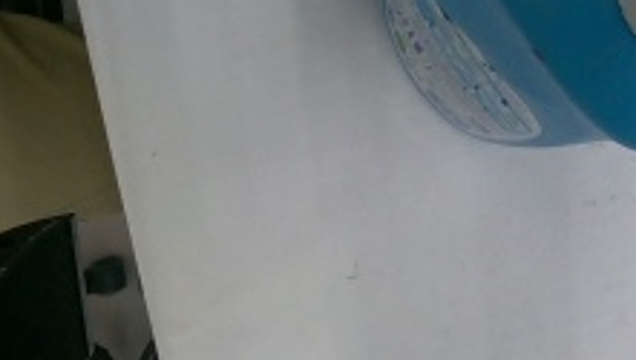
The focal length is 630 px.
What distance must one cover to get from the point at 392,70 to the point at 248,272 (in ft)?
0.379

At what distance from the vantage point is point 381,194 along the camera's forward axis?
29.4 cm

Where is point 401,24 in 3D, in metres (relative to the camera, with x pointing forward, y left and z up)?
(0.249, -0.033, 0.061)

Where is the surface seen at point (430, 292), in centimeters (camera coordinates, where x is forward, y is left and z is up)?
(29.8, -5.3, -5.4)

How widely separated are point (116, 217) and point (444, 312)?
2.378 feet

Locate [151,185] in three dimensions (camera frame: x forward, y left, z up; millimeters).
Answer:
(292, 78, -3)

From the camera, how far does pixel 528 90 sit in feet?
0.554

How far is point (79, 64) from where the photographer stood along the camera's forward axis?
428 millimetres

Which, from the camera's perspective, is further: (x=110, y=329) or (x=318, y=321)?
(x=110, y=329)

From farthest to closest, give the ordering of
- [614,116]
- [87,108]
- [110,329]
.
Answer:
[110,329] → [87,108] → [614,116]

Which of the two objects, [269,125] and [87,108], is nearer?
[269,125]

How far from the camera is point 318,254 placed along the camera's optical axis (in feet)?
0.970

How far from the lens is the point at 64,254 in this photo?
0.092 meters

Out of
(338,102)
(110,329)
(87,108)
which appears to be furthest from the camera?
(110,329)

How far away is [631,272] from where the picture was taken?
0.978 ft

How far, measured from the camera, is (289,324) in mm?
298

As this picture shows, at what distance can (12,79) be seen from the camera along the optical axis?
414mm

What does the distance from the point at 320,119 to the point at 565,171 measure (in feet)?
0.383

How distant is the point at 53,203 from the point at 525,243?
12.21 inches

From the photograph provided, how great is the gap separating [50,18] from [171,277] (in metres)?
0.340

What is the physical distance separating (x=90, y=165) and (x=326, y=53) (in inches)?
8.58

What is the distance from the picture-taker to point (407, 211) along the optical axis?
294 mm
